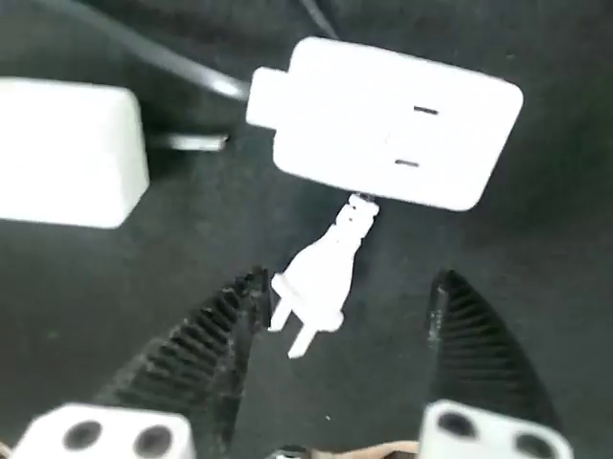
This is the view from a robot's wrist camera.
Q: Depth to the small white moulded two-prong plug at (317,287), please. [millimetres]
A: Close to 131 mm.
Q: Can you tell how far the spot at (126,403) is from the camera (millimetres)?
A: Close to 81 mm.
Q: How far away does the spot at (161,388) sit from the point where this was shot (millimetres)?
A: 85 mm or so.
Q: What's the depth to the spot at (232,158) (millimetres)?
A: It's 127 mm away.
